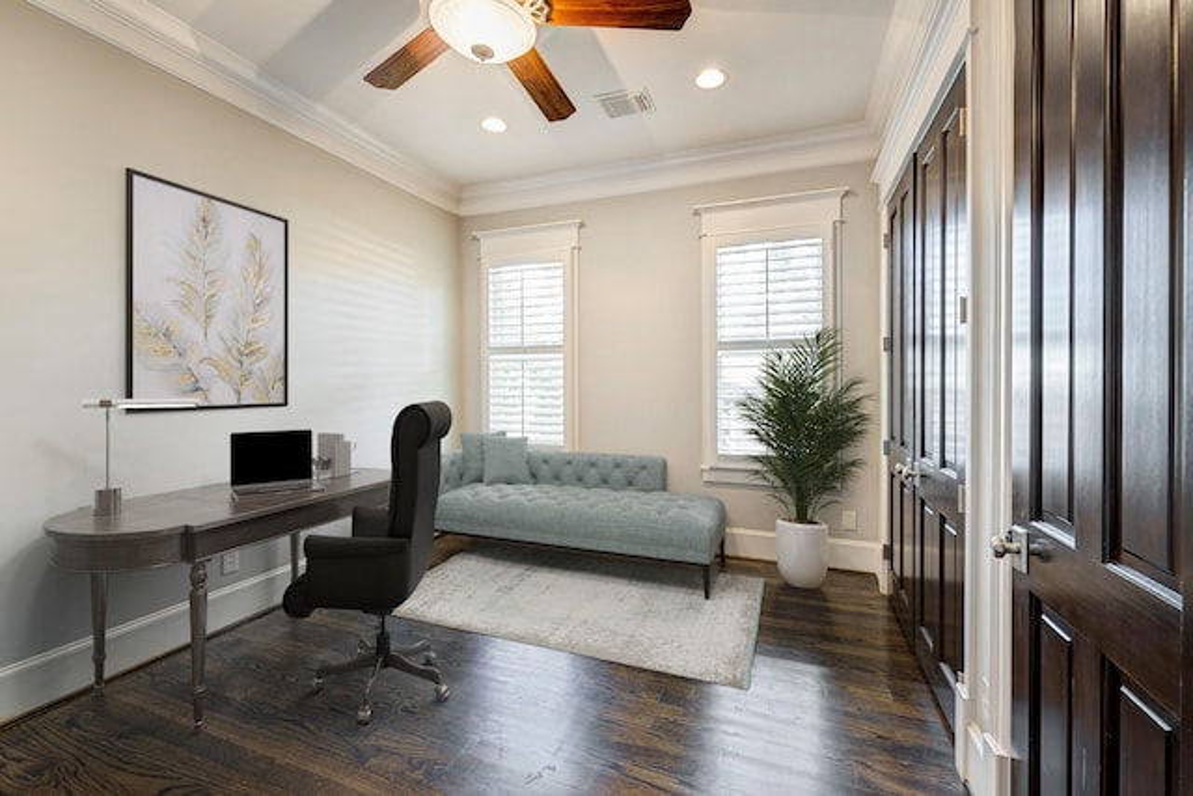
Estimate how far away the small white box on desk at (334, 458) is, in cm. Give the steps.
Endpoints: (334, 432), (334, 477)
Real size ≈ 25.2 cm
Apparent size = 477 - 432 = 45 px
Focal length ≈ 520 px
Depth = focal length · real size / apparent size = 520 · 25.2 / 45 = 291.2 cm
